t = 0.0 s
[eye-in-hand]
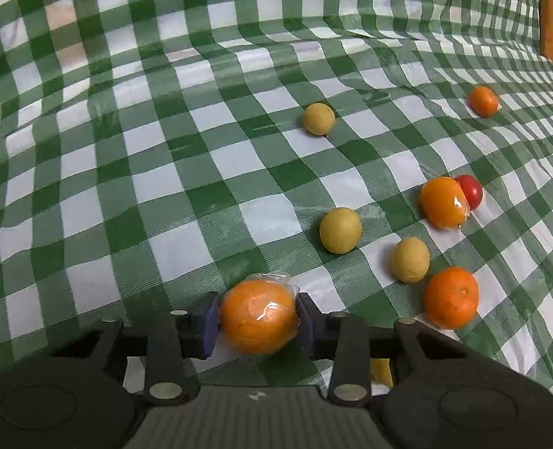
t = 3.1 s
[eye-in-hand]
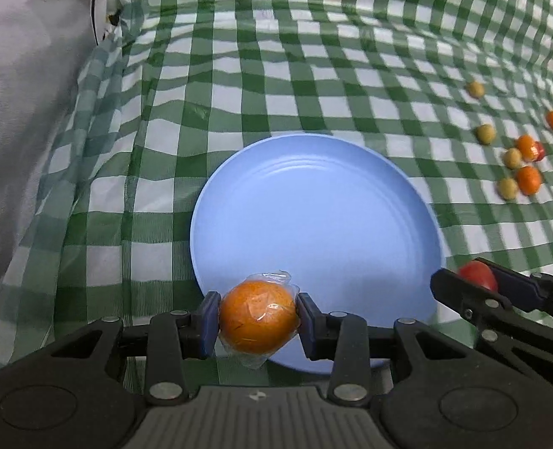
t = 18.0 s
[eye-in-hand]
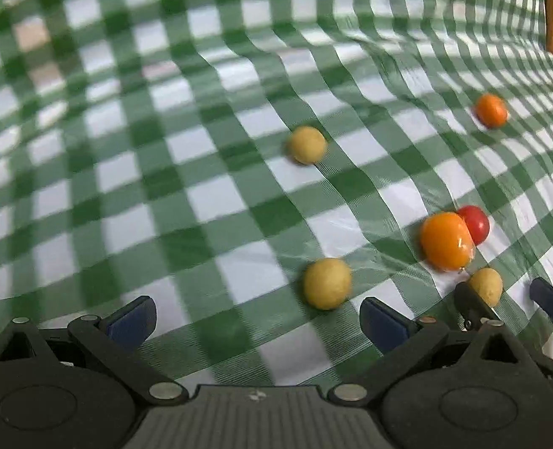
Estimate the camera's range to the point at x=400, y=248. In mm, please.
194mm

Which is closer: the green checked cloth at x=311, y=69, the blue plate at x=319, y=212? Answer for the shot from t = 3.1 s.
the blue plate

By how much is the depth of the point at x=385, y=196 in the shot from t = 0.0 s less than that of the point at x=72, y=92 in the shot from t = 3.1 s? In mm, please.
52mm

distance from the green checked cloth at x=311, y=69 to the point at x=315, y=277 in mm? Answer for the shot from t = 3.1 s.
263mm

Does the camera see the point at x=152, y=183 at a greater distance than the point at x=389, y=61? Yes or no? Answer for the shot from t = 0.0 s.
no

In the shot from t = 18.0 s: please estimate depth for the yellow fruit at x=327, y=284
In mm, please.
164mm

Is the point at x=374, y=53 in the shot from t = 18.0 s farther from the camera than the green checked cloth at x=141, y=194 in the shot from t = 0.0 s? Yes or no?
yes

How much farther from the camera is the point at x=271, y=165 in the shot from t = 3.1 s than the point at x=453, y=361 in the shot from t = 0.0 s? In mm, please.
199mm

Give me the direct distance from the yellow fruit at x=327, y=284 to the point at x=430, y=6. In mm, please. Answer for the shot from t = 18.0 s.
455mm

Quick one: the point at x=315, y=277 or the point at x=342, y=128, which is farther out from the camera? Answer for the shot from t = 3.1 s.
the point at x=342, y=128

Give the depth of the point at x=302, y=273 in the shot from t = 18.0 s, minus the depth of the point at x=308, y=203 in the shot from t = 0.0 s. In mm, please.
-28mm

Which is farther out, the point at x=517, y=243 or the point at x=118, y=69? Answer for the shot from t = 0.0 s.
the point at x=118, y=69

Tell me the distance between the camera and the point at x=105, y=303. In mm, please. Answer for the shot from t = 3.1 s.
196mm

